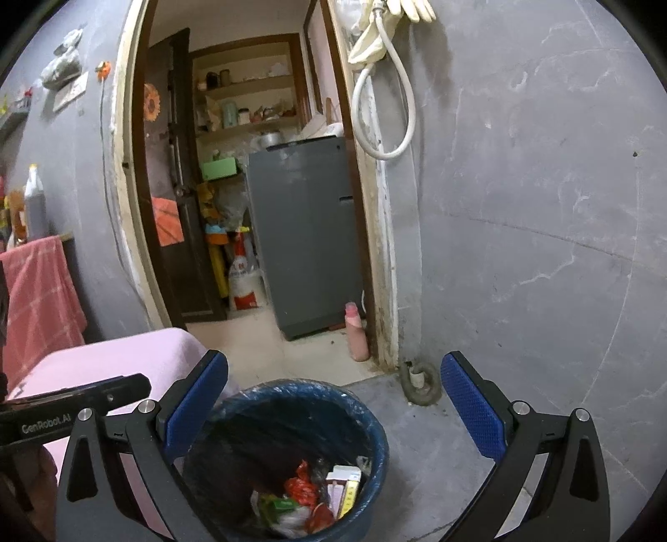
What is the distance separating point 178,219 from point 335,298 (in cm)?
99.0

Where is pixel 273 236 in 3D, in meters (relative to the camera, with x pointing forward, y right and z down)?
(1.004, -0.229, -0.168)

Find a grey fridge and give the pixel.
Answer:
(309, 234)

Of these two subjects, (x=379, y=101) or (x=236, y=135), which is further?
(x=236, y=135)

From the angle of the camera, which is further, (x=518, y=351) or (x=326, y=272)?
(x=326, y=272)

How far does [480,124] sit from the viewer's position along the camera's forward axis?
1.227 feet

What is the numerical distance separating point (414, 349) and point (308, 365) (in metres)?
0.425

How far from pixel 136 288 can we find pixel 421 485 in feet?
3.063

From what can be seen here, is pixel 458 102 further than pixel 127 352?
Yes

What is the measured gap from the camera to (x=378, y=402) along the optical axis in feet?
2.477

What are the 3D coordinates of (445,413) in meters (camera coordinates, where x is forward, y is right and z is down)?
(0.651, 0.352, 0.414)

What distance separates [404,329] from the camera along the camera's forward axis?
0.827 metres

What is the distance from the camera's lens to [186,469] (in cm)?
20.6

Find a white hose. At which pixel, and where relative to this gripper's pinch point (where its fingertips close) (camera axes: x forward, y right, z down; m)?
[410, 104], offset (0.377, 0.197, -0.466)

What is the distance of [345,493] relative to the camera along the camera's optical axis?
1.086 feet

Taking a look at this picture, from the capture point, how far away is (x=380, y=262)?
2.476 feet

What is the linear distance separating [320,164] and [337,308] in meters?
0.643

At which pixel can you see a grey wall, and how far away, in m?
[542, 250], 0.324 m

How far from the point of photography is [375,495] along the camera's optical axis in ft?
0.616

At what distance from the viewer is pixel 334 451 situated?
15.33 inches

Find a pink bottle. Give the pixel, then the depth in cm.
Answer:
[357,334], 94.2 cm
